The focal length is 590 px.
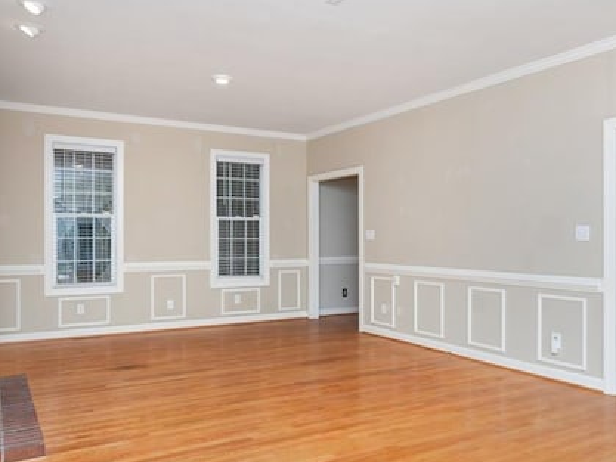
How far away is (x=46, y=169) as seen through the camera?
6786mm

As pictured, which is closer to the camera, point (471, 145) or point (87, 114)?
point (471, 145)

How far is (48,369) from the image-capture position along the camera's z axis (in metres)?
5.31

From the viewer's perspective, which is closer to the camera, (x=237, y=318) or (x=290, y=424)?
(x=290, y=424)

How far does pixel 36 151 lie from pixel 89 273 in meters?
1.54

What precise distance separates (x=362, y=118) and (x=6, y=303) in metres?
4.54

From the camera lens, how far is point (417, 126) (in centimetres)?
633

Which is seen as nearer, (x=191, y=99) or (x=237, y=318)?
(x=191, y=99)

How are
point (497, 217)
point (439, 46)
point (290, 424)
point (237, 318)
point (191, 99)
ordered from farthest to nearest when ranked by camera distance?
point (237, 318)
point (191, 99)
point (497, 217)
point (439, 46)
point (290, 424)

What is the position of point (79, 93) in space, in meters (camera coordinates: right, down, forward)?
(-2.36, -1.42, 6.12)

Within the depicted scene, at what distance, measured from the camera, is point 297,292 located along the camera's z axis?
8.45 m

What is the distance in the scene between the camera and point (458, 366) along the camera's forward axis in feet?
17.5

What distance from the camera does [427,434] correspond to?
3.56m

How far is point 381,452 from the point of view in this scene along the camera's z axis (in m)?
3.28

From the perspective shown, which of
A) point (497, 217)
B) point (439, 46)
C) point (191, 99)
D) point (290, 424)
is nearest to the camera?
point (290, 424)

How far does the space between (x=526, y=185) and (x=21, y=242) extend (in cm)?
535

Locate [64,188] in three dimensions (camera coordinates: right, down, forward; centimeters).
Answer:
(-286, -51, 700)

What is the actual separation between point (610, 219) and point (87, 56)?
430cm

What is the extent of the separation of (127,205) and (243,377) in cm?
315

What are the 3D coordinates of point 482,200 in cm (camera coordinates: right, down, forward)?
(163, -29, 553)

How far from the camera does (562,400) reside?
14.0ft

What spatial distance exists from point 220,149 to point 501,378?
15.2ft

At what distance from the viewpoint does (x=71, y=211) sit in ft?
23.1
